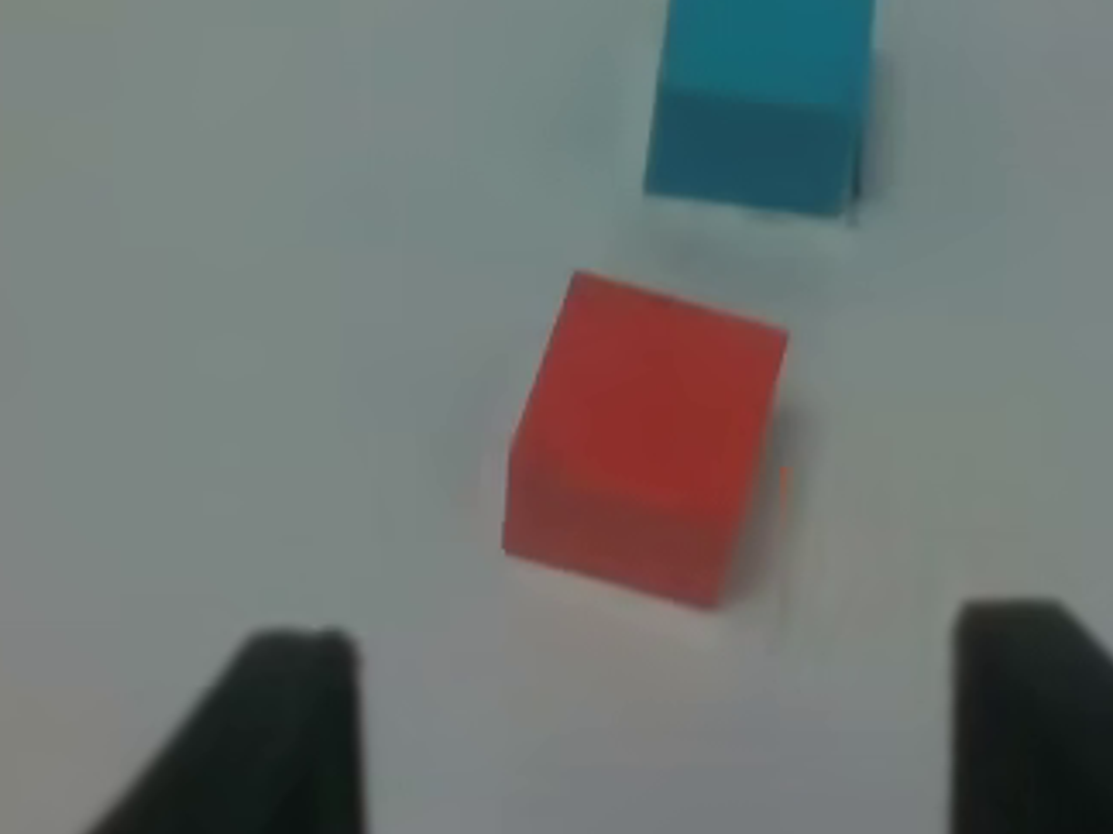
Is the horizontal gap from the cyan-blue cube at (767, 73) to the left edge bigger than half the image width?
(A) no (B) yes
(B) yes
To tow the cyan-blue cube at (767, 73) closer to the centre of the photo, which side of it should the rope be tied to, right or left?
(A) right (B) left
(B) left
